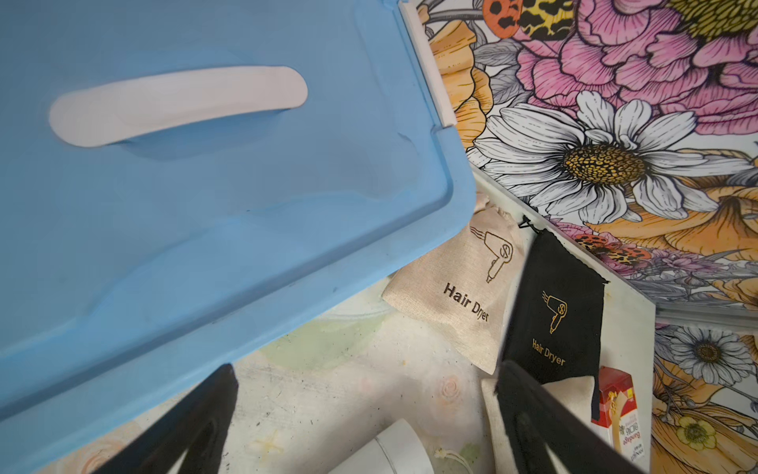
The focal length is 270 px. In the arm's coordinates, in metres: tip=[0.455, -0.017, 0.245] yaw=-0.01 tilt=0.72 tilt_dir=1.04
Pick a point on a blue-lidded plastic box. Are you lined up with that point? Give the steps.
Blue-lidded plastic box: at (182, 239)
Where the gripper would land if lowered vertically: (329, 340)
Gap right in the image: about -0.073 m
Gap up in the image: about 0.050 m
Image right, in the arm's axes = (cos(yaw), sin(yaw)) = (cos(-0.01), sin(-0.01)) = (1.000, -0.010)
Image up, in the arm's axes = (-sin(yaw), cos(yaw)) = (0.010, 1.000)
Move = gap right * image right + gap up * image up = -0.073 * (1.000, -0.010) + 0.050 * (0.010, 1.000) = (-0.072, 0.051) m
Target = tip + move = (0.455, -0.017) + (-0.072, 0.051) = (0.383, 0.034) m
Distance to move = sqrt((-0.072)^2 + 0.051^2) = 0.088 m
Lined up (within 0.02 m)? 0.088 >= 0.02, so no
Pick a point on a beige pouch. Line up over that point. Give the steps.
Beige pouch: at (451, 288)
Where the gripper would land if lowered vertically: (329, 340)
Gap right in the image: about 0.182 m
Gap up in the image: about 0.015 m
Image right, in the arm's axes = (cos(yaw), sin(yaw)) = (cos(-0.01), sin(-0.01)) = (1.000, -0.010)
Image up, in the arm's axes = (-sin(yaw), cos(yaw)) = (0.010, 1.000)
Move = gap right * image right + gap up * image up = 0.182 * (1.000, -0.010) + 0.015 * (0.010, 1.000) = (0.182, 0.013) m
Target = tip + move = (0.455, -0.017) + (0.182, 0.013) = (0.637, -0.004) m
Distance to move = sqrt(0.182^2 + 0.013^2) = 0.182 m
Lined up to begin with (within 0.02 m)? 0.182 >= 0.02, so no
